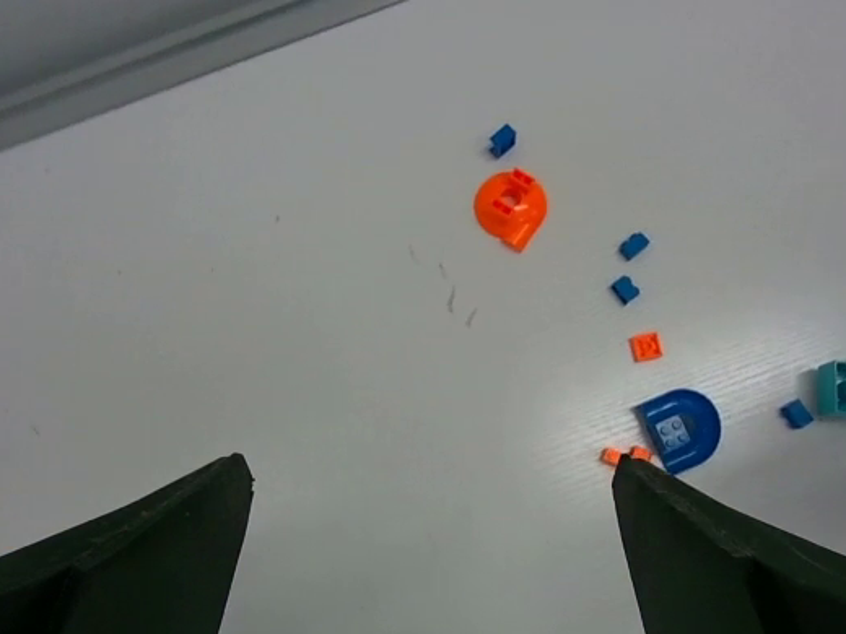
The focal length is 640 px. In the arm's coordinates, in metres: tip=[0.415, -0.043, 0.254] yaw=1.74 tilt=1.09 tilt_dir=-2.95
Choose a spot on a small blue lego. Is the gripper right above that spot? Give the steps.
Small blue lego: at (505, 137)
Where the gripper would land: (467, 507)
Error right in the image ≈ 0.029 m
Error up in the image ≈ 0.233 m
Image right, in the arm's axes = (cos(yaw), sin(yaw)) = (cos(1.74), sin(1.74)) = (-0.168, 0.986)
Image up, in the arm's axes = (-sin(yaw), cos(yaw)) = (-0.986, -0.168)
Move = error right × image right + error up × image up = 0.029 × (-0.168, 0.986) + 0.233 × (-0.986, -0.168) = (-0.235, -0.011) m
New position = tip + move = (0.415, -0.043) + (-0.235, -0.011) = (0.180, -0.054) m
Length of the move = √((-0.235)² + (-0.011)²) = 0.235 m
Lined up (within 0.02 m)? 0.235 ≥ 0.02, so no
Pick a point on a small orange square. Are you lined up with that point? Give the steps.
Small orange square: at (645, 345)
Where the gripper would land: (467, 507)
Error right in the image ≈ 0.113 m
Error up in the image ≈ 0.098 m
Image right, in the arm's axes = (cos(yaw), sin(yaw)) = (cos(1.74), sin(1.74)) = (-0.168, 0.986)
Image up, in the arm's axes = (-sin(yaw), cos(yaw)) = (-0.986, -0.168)
Move = error right × image right + error up × image up = 0.113 × (-0.168, 0.986) + 0.098 × (-0.986, -0.168) = (-0.116, 0.095) m
New position = tip + move = (0.415, -0.043) + (-0.116, 0.095) = (0.299, 0.052) m
Length of the move = √((-0.116)² + 0.095²) = 0.150 m
Lined up (within 0.02 m)? 0.150 ≥ 0.02, so no
